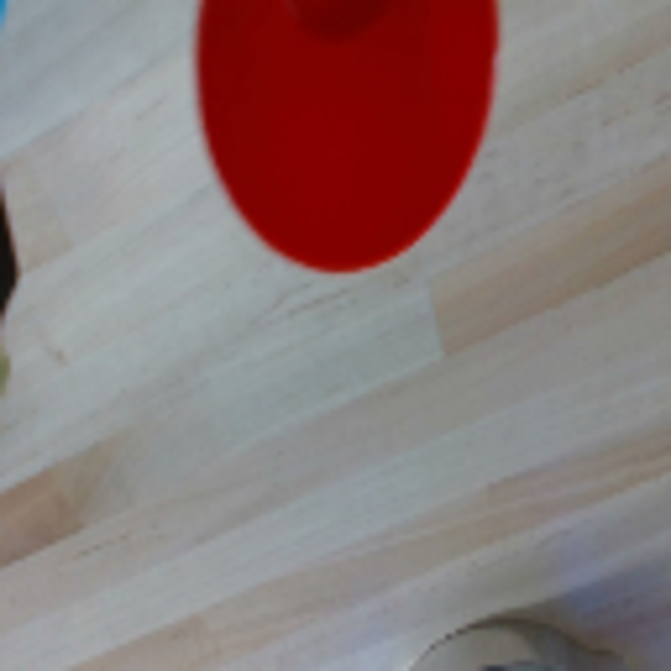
Does the spot at 290,615 fall at a range of less than 0.67 m from the camera? Yes or no? yes
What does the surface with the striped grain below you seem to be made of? Wood, in joined strips
Who is nearer to the camera, the spot at 275,49 or the spot at 395,647? the spot at 275,49
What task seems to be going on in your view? It isn't clear from this one photo, though it may involve handling objects on the surface.
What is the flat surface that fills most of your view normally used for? Putting things on or working at
Please report the distance between the lens and the spot at 159,133. 0.249 m
How far back from the lens is the spot near 348,117? 0.213 m
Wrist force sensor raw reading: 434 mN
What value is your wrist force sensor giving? 434 mN
